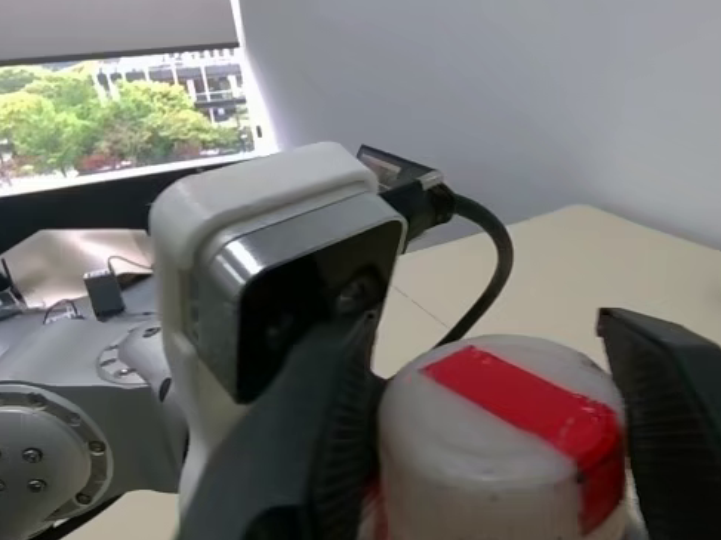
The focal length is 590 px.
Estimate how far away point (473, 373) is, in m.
0.09
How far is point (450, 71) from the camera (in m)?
0.97
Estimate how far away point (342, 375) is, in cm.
7.5
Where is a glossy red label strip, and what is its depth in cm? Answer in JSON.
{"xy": [578, 425], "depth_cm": 8.1}
